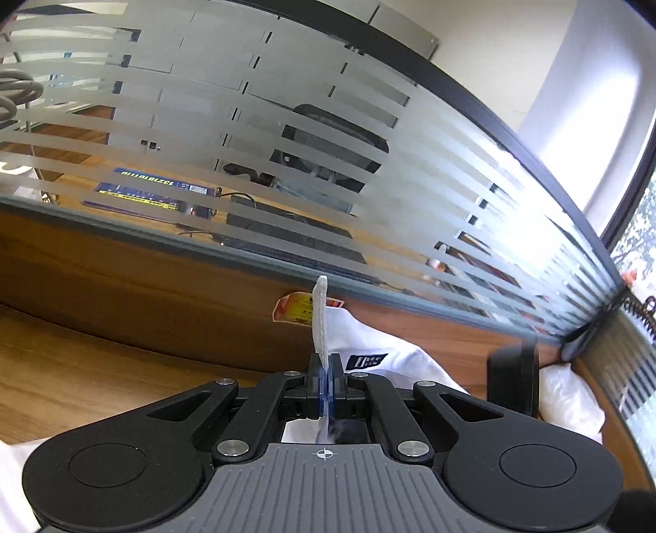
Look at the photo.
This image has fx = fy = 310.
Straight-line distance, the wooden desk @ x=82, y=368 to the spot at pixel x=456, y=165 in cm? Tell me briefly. Just about 38.9 centimetres.
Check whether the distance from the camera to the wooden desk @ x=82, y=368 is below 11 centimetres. No
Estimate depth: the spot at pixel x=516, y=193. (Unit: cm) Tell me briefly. Around 26.5 centimetres.
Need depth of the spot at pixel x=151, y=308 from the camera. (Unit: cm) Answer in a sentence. I'd say 23.6 centimetres.
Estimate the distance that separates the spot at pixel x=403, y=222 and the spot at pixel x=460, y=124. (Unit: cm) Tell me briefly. Looks like 10.3 centimetres.
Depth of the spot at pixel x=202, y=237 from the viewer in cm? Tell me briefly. Roughly 22.4 centimetres from the viewpoint.
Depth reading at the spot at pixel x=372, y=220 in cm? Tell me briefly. Roughly 25.8 centimetres.
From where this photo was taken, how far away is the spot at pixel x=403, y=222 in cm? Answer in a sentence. Its depth is about 26.6 centimetres.
